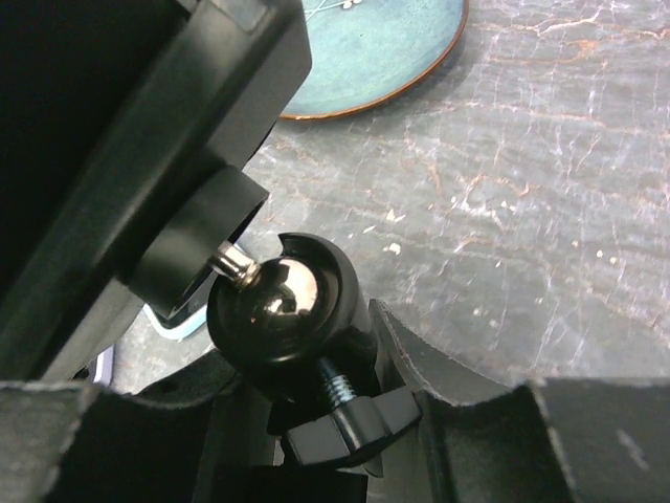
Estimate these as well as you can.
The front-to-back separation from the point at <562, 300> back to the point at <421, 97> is 9.2 cm.
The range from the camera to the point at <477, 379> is 7.7 cm.
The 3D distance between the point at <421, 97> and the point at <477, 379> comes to 28.3 cm.
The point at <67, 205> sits 6.0 cm from the camera.
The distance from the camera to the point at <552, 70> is 29.7 cm.
